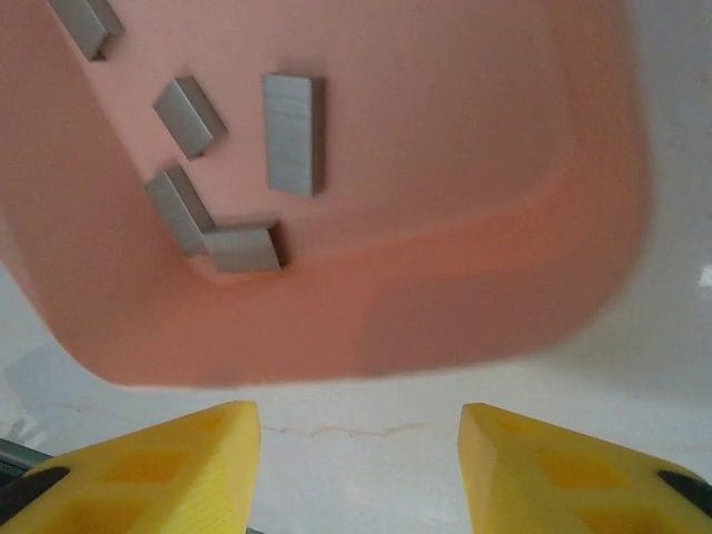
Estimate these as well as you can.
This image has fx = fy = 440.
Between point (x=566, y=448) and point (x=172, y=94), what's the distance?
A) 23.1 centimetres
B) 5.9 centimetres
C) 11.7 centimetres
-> C
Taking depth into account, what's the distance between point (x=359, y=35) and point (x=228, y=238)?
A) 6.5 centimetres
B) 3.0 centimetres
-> A
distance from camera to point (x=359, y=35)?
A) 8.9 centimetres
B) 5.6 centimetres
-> A
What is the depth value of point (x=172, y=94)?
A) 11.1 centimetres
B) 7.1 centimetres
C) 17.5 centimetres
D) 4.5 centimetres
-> A
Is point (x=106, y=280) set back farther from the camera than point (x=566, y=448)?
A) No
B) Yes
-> B
